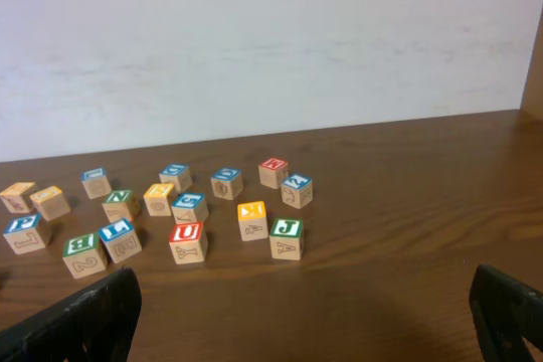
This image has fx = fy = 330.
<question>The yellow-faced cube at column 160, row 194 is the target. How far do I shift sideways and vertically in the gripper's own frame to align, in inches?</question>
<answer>left: 6.8, down: 4.4</answer>
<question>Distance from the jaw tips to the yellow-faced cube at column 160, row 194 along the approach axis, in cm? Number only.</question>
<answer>28.1</answer>
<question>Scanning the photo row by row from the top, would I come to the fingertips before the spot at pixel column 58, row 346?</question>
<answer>yes</answer>
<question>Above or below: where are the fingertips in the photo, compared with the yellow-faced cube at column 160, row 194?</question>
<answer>below</answer>
